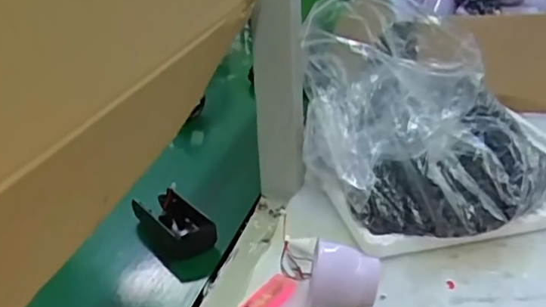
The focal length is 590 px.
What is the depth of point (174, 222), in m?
0.575
